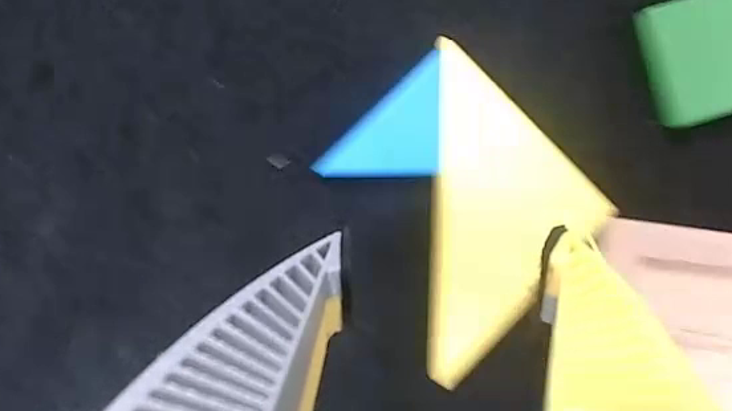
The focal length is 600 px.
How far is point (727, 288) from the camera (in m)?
0.172
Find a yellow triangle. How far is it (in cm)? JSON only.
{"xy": [500, 194], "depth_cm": 16.6}
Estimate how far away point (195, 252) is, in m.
0.162
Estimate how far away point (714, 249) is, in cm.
17.1
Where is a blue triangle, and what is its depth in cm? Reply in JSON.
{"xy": [387, 129], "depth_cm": 16.3}
